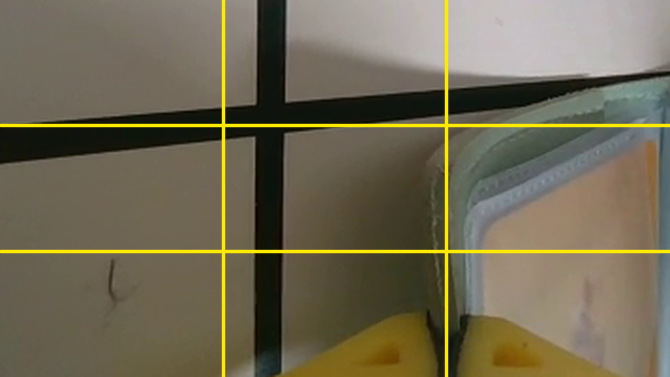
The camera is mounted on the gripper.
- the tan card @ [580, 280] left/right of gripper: Right.
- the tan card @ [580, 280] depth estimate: 0.13 m.
